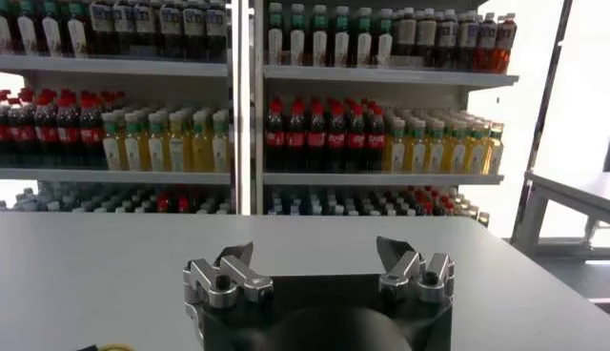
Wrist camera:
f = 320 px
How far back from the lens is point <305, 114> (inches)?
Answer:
I'd say 44.2 inches.
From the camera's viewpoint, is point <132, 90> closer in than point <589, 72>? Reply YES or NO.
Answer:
YES
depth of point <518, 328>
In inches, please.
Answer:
Somewhere near 13.2 inches.
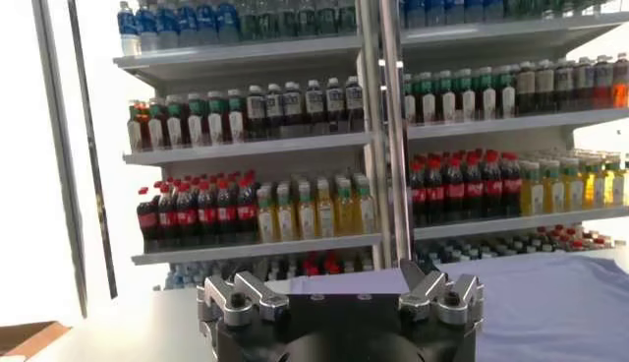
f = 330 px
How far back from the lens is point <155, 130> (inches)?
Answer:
I'd say 45.5 inches.
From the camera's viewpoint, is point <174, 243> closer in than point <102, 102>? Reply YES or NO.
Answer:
YES
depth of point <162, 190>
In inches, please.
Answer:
Somewhere near 46.7 inches.
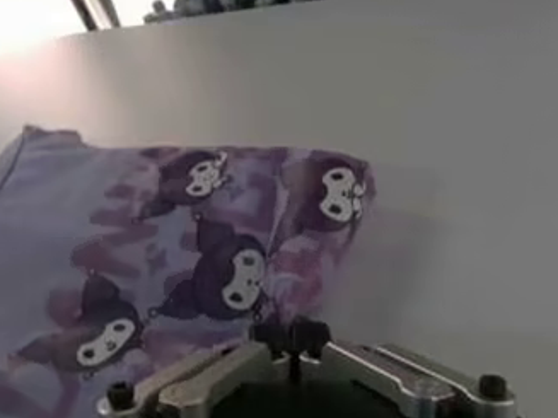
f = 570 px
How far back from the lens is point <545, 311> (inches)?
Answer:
I'd say 8.4 inches.
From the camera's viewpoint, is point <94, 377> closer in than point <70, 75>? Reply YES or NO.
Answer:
YES
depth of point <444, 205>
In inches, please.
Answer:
Somewhere near 10.5 inches.
